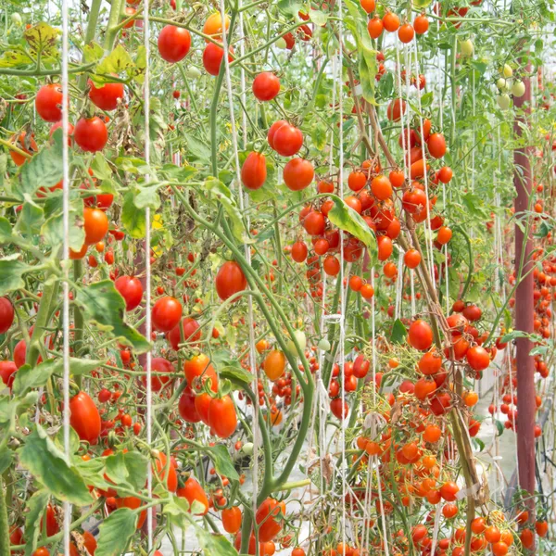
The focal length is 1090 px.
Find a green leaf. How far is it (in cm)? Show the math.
Position in the image: (53, 469)
Edges: (26, 438), (86, 505)
Apparent span = sqrt((86 - 26)^2 + (505 - 438)^2) = 90 px
Physical span ≈ 6.2 cm
Depth = focal length * physical span / apparent span = 1090 * 6.2 / 90 = 75.1 cm
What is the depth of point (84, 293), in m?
0.782
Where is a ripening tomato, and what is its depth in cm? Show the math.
Position in the image: (84, 417)
Edges: (79, 392), (92, 443)
Apparent span = sqrt((92 - 79)^2 + (443 - 392)^2) = 53 px
Physical span ≈ 4.3 cm
Depth = focal length * physical span / apparent span = 1090 * 4.3 / 53 = 88.4 cm
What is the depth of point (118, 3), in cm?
95.7
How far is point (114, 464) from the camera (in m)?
0.831
